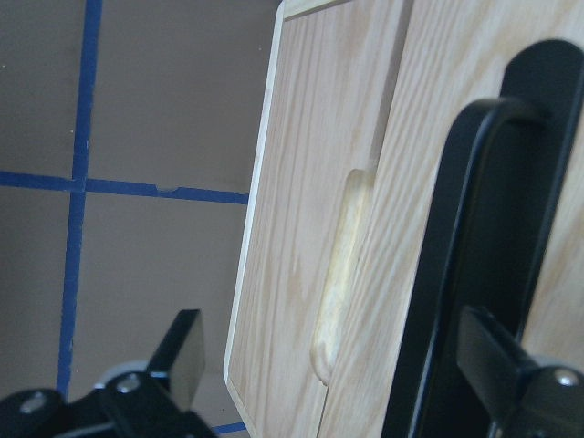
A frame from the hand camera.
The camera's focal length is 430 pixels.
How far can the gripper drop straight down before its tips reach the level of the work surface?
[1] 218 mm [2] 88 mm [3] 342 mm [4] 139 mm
1
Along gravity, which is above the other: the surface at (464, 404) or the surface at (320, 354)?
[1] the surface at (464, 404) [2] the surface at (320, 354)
1
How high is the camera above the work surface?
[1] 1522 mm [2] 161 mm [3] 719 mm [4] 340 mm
4
